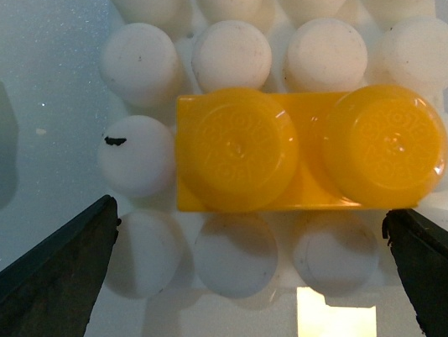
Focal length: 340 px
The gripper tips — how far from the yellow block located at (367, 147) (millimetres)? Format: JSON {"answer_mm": 43}
